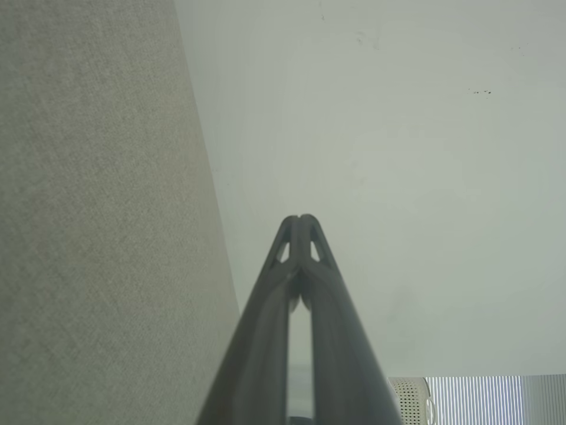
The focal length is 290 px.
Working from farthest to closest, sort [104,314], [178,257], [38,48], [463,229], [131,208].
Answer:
[463,229], [178,257], [131,208], [104,314], [38,48]

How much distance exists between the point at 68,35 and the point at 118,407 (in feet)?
0.801

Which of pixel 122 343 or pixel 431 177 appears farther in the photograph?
pixel 431 177

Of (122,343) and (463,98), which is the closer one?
(122,343)

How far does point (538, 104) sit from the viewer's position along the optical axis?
0.500 m

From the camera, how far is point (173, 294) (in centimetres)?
28.3

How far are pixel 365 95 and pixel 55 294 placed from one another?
0.541 meters

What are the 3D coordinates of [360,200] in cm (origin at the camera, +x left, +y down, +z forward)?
(-18.2, -2.9, 66.7)

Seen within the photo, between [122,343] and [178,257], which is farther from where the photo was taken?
[178,257]

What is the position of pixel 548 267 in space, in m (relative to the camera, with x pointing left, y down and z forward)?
(-0.647, 0.136, 0.640)

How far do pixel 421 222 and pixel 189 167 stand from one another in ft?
1.872

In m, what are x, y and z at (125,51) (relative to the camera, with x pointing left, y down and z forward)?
(0.114, -0.116, 0.212)

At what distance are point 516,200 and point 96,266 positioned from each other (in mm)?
772

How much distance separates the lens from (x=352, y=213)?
69.0 cm

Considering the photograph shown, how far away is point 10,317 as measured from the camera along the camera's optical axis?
0.467ft

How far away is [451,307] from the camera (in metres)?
0.725

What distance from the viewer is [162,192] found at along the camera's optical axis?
0.264m

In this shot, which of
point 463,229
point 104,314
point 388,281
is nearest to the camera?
point 104,314

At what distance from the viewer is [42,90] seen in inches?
5.96

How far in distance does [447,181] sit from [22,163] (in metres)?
0.681

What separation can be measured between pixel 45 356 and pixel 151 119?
0.577ft

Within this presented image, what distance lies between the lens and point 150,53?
0.242 metres

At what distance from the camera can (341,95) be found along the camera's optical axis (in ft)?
1.787
